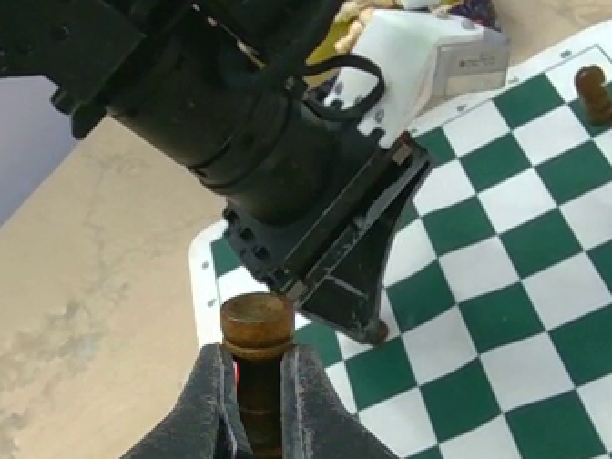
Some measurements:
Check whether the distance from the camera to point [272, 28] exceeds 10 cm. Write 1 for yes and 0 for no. 1
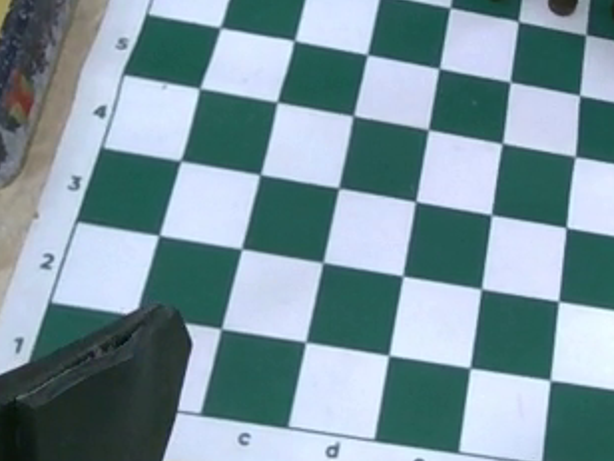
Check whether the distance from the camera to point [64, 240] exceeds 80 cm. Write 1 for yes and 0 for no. 0
